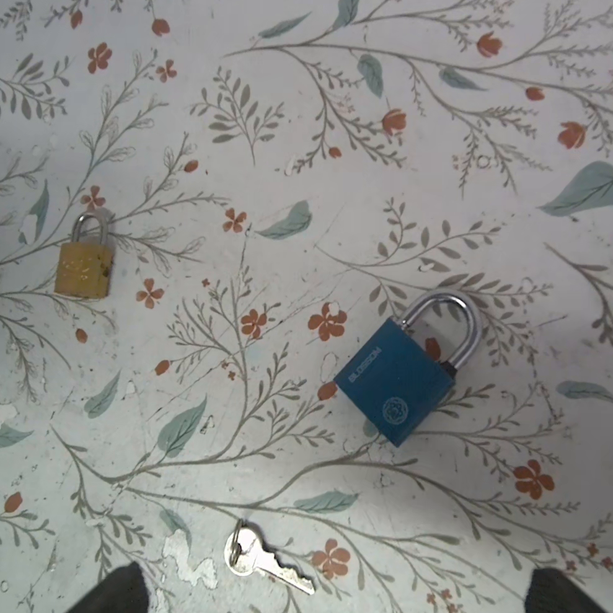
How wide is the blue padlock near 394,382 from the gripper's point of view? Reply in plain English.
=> The real-world width of the blue padlock near 394,382 is close to 4 centimeters.
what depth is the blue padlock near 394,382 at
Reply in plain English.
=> The blue padlock near 394,382 lies at roughly 17 centimeters from the camera.
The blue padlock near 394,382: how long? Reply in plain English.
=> Along its longest axis, the blue padlock near 394,382 measures 6 centimeters.
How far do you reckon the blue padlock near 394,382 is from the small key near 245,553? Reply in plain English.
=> Between the blue padlock near 394,382 and the small key near 245,553, the distance is 10 centimeters.
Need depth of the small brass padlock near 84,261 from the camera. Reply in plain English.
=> The estimated depth of the small brass padlock near 84,261 from the camera is 21 centimeters.
